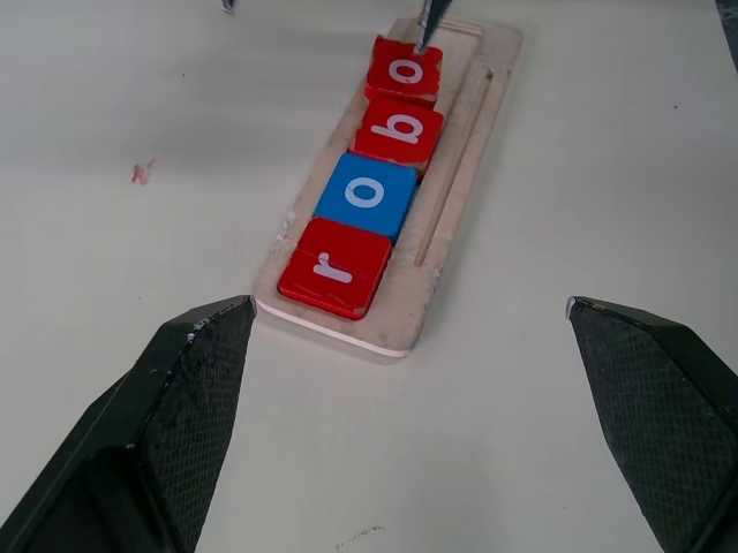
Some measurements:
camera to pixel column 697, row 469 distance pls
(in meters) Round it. 0.06 m
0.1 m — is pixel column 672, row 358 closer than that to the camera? yes
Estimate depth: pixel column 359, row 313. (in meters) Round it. 0.15 m
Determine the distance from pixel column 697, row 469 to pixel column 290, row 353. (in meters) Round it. 0.12 m
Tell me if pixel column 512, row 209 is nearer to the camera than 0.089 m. no
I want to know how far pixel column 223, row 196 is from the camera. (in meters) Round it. 0.18 m
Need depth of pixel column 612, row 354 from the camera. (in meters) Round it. 0.08 m
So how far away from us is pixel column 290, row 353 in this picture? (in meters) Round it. 0.15 m
